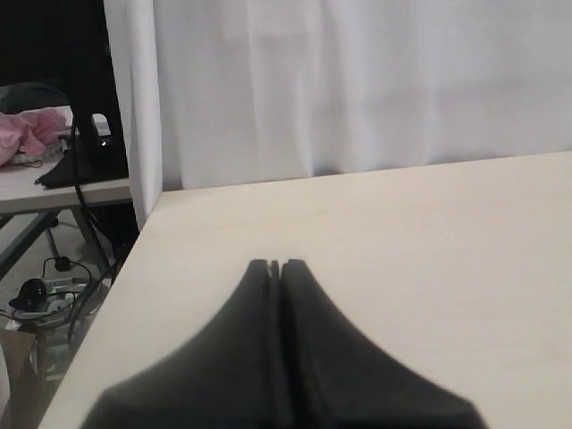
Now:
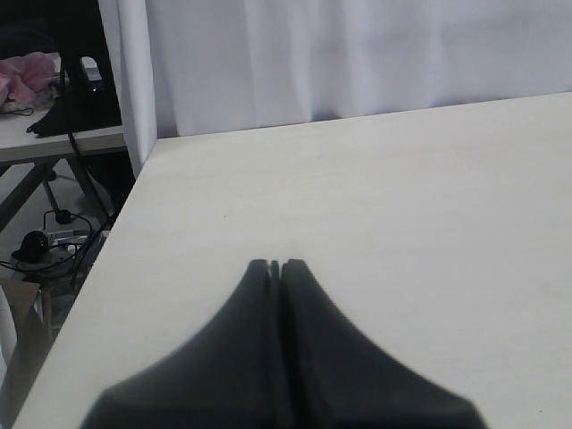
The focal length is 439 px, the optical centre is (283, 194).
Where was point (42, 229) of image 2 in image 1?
[41, 276]
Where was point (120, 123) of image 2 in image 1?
[127, 176]
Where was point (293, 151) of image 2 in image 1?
[295, 205]
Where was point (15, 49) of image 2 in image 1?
[28, 103]
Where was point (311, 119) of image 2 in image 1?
[312, 174]
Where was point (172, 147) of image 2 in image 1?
[177, 199]
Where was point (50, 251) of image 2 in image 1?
[48, 299]
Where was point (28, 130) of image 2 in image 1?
[36, 182]
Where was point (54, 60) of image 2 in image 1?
[66, 114]
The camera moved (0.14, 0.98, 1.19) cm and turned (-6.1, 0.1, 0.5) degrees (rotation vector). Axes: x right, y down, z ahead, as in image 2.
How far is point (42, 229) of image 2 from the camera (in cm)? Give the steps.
Match in image 1: (41, 276)
Lens distortion: small
With the camera's turn undone = (41, 276) rotated by (6.1, -0.1, -0.5) degrees = (44, 231)
Shift in x = 44 - 42 = 2 px, too small to triangulate
Depth ≈ 188.2 cm
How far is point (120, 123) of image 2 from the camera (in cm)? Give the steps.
Match in image 1: (127, 176)
Lens distortion: small
With the camera's turn undone = (127, 176) rotated by (6.1, -0.1, -0.5) degrees = (124, 130)
Shift in y = 130 - 123 = 7 px, too small to triangulate
Depth ≈ 76.7 cm
